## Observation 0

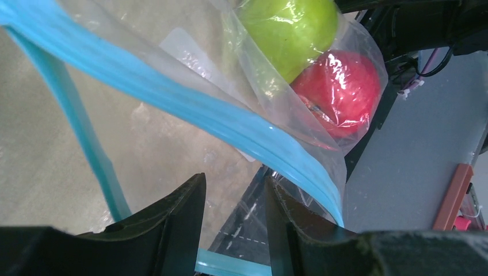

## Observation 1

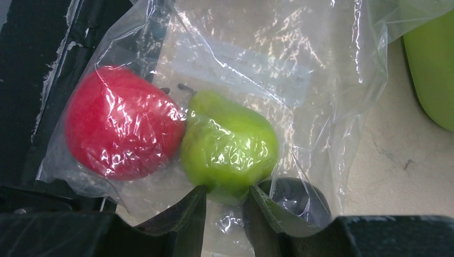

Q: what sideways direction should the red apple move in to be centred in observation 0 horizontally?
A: left
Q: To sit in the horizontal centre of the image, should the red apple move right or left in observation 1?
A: right
